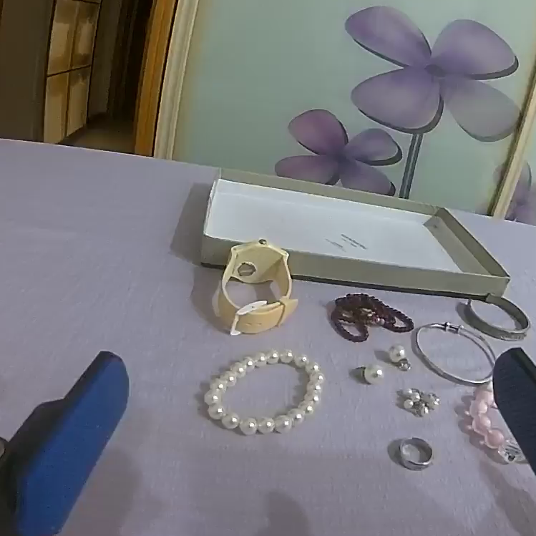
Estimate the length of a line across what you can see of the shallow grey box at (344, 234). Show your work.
True size ≈ 30.7 cm
Edges: (205, 216), (489, 253)
Size in pixels = √((489 - 205)² + (253 - 216)²) = 286 px
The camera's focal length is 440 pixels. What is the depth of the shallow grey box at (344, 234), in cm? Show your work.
Distance = focal length · true size / size in pixels = 440 · 30.7 / 286 = 47.2 cm
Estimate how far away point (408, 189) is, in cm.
101.2
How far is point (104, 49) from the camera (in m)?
3.19
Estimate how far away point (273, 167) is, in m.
0.95
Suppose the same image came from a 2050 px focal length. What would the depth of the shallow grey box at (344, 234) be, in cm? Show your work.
Distance = focal length · true size / size in pixels = 2050 · 30.7 / 286 = 220.1 cm
